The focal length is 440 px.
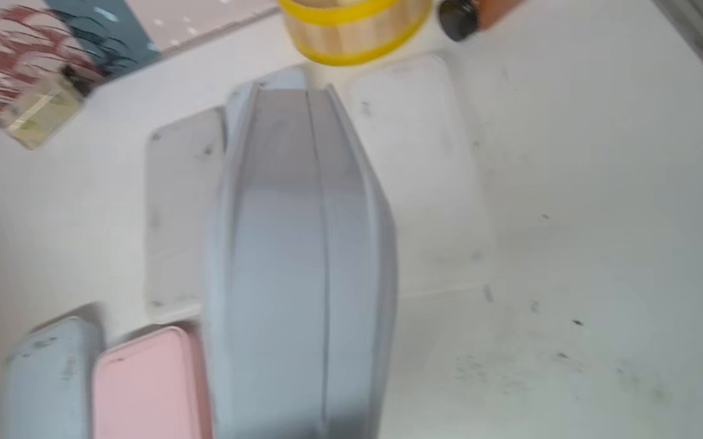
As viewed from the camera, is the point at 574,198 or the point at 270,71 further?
the point at 270,71

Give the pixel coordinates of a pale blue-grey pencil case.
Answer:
(296,269)

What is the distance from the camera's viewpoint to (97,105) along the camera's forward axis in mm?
523

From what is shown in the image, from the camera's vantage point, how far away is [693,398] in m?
0.305

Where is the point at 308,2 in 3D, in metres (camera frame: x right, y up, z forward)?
(-0.048, 0.212, 0.455)

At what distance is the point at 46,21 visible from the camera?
0.501m

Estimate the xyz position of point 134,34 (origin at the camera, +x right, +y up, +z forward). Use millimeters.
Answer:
(-288, 228, 543)

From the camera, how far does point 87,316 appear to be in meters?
0.402

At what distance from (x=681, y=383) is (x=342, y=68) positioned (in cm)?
36.5

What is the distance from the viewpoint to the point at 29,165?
1.652 feet

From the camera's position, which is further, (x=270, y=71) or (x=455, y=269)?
(x=270, y=71)

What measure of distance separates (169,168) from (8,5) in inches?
11.86

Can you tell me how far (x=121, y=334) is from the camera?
388 mm

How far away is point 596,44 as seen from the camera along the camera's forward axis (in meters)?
0.420

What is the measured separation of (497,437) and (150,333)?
0.273 m

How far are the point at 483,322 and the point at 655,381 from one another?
0.344 feet

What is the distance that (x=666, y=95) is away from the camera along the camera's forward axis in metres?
0.389

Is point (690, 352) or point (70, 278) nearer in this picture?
point (690, 352)
